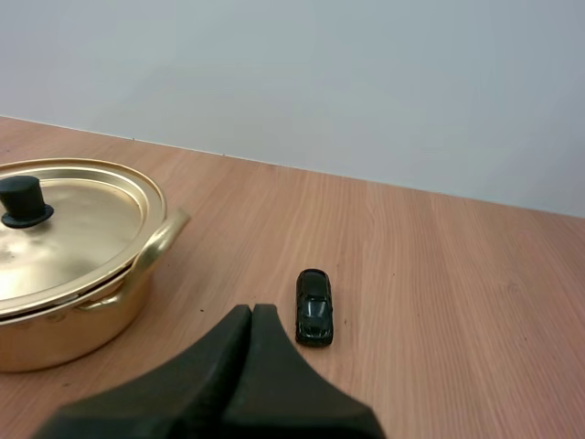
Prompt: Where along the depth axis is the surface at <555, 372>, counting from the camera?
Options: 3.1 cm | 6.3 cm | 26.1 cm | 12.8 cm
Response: 26.1 cm

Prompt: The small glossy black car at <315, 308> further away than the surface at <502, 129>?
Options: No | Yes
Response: No

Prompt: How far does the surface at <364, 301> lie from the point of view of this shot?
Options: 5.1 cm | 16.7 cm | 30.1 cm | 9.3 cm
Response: 30.1 cm

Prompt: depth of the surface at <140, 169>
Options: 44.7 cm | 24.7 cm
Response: 44.7 cm

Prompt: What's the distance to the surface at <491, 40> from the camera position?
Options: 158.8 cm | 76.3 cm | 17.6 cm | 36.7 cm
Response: 36.7 cm

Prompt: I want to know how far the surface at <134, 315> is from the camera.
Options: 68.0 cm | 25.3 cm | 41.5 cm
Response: 25.3 cm

